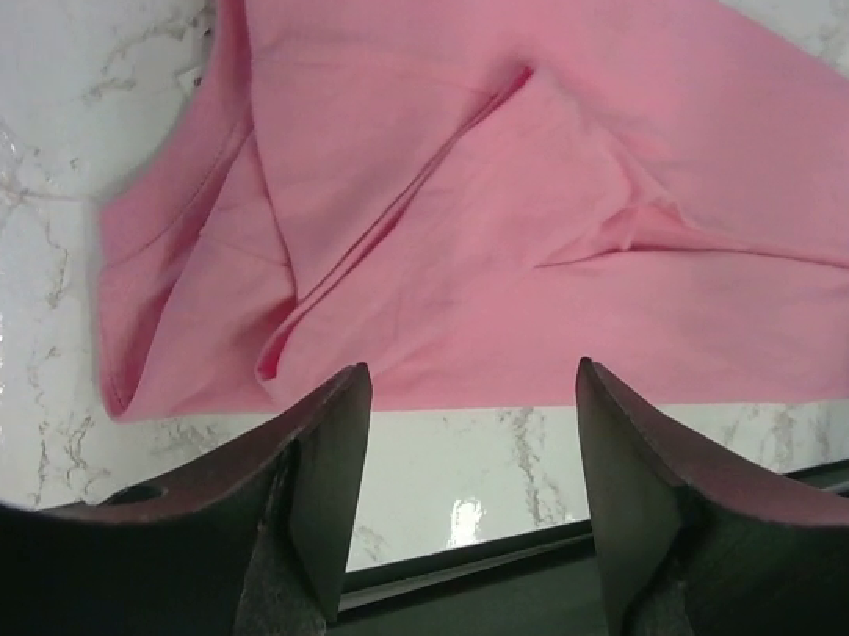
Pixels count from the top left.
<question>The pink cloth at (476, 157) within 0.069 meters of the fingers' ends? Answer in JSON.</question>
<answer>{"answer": false}</answer>
